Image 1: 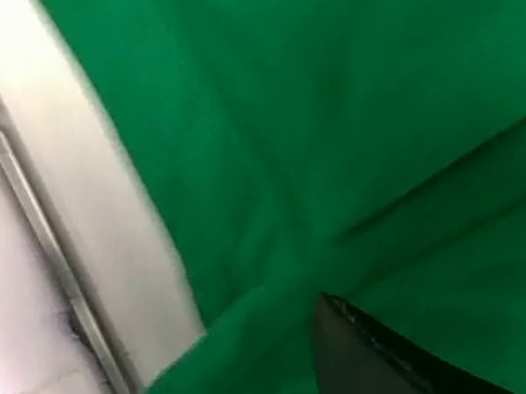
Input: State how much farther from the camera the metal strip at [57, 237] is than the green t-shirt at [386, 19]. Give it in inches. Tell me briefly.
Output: Around 2.1 inches deeper.
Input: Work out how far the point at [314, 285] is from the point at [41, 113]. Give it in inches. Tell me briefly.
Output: Straight line: 3.7 inches.
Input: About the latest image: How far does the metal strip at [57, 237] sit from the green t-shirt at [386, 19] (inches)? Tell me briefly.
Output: Approximately 4.4 inches.
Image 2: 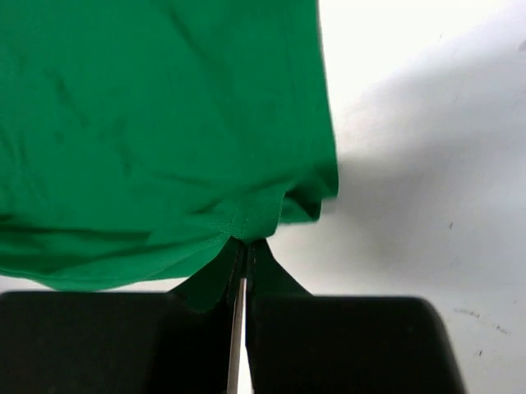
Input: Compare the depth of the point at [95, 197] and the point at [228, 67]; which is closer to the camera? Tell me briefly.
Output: The point at [228, 67] is in front.
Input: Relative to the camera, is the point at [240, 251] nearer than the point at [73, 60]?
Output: yes
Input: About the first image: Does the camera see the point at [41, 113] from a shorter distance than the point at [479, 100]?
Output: no
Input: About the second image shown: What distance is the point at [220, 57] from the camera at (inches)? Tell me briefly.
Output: Roughly 7.5 inches.
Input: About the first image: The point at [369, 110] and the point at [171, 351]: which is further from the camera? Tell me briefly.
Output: The point at [171, 351] is further away.
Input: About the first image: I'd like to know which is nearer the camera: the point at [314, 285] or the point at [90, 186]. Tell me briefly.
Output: It's the point at [314, 285].
